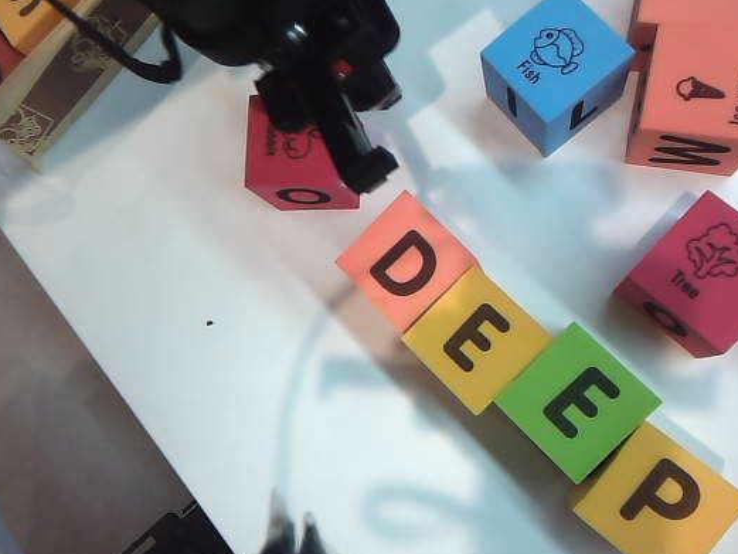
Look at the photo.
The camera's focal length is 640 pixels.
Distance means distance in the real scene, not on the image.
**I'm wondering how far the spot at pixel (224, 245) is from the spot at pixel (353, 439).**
14.1 cm

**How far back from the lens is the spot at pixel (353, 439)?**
35.5 cm

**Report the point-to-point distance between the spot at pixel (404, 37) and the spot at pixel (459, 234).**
12.4 cm

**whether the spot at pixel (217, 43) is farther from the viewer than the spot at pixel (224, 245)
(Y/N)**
N

